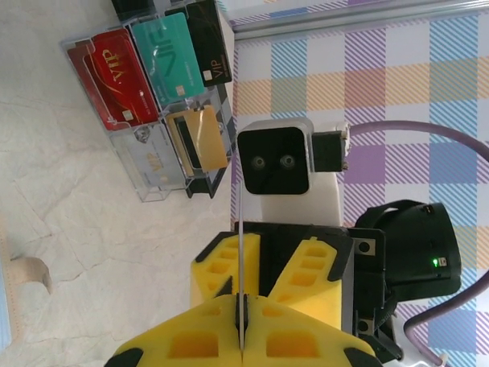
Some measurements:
Q: Sideways adjustment for the black credit card @ (204, 24)? Use a full sentence.
A: The left/right displacement of the black credit card @ (204, 24) relative to the tool tip is 0.037 m left.
Q: The black credit card @ (204, 24) — how far ahead of the fingertips along the approach axis? Use a full sentence.
A: The axial distance from the jaws to the black credit card @ (204, 24) is 0.309 m.
